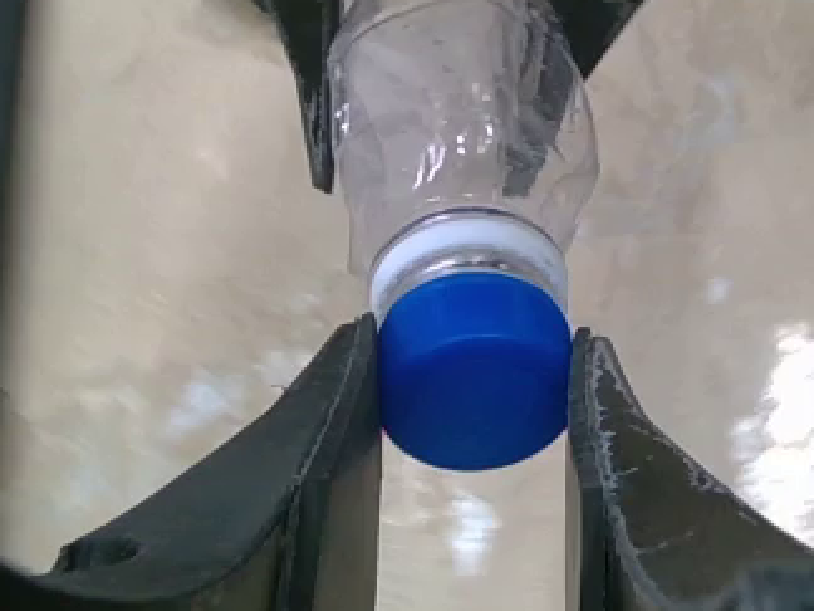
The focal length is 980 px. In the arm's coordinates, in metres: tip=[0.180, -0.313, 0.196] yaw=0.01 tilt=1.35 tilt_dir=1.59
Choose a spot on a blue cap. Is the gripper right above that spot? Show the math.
Blue cap: at (476, 345)
Where the gripper would land: (474, 353)
Gap right in the image ≈ 0.002 m
Gap up in the image ≈ -0.005 m
Image right, in the arm's axes = (cos(yaw), sin(yaw)) = (cos(0.01), sin(0.01)) = (1.000, 0.010)
Image up, in the arm's axes = (-sin(yaw), cos(yaw)) = (-0.010, 1.000)
Move = gap right × image right + gap up × image up = 0.002 × (1.000, 0.010) + (-0.005) × (-0.010, 1.000) = (0.002, -0.005) m
New position = tip + move = (0.180, -0.313) + (0.002, -0.005) = (0.182, -0.318) m
Length of the move = √(0.002² + (-0.005)²) = 0.005 m
Lined up (within 0.02 m)? 0.005 < 0.02, so yes
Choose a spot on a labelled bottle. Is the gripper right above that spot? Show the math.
Labelled bottle: at (466, 139)
Where the gripper would land: (474, 353)
Gap right in the image ≈ -0.002 m
Gap up in the image ≈ 0.035 m
Image right, in the arm's axes = (cos(yaw), sin(yaw)) = (cos(0.01), sin(0.01)) = (1.000, 0.010)
Image up, in the arm's axes = (-sin(yaw), cos(yaw)) = (-0.010, 1.000)
Move = gap right × image right + gap up × image up = -0.002 × (1.000, 0.010) + 0.035 × (-0.010, 1.000) = (-0.002, 0.035) m
New position = tip + move = (0.180, -0.313) + (-0.002, 0.035) = (0.178, -0.278) m
Length of the move = √((-0.002)² + 0.035²) = 0.035 m
Lined up (within 0.02 m)? 0.035 ≥ 0.02, so no
